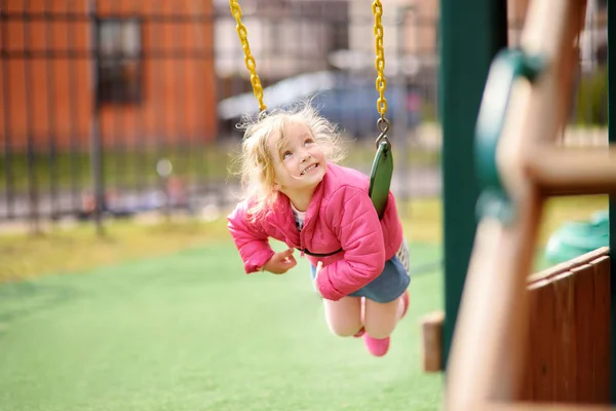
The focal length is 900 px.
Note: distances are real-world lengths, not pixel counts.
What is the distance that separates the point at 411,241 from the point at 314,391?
4.60 meters

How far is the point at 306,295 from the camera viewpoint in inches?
246

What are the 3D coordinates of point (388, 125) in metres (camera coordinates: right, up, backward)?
(0.27, 0.27, -3.02)

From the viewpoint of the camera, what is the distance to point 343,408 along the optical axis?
3641mm

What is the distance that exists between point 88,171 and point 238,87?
6.41m

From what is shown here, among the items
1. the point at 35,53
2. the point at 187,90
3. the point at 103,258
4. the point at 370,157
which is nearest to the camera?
the point at 103,258

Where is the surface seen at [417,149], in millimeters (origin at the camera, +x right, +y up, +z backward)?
(1934, 990, -15898)

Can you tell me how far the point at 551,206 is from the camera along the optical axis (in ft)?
33.2

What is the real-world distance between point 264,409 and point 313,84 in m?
14.0

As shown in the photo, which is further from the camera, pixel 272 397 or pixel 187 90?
pixel 187 90

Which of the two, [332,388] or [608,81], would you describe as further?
[332,388]

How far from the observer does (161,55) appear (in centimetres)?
1082

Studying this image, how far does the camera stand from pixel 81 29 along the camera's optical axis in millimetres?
18344

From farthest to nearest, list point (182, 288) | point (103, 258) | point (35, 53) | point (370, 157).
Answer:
point (370, 157), point (35, 53), point (103, 258), point (182, 288)

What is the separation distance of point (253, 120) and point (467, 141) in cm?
156

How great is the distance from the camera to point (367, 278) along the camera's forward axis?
296cm

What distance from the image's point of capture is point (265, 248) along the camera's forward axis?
3.29 meters

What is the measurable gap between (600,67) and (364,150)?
13.8 ft

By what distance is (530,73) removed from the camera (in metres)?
1.61

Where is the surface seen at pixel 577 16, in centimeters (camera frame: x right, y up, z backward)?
(55, 38, -183)

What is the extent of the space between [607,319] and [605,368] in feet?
0.50

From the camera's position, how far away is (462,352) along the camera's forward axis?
1458mm
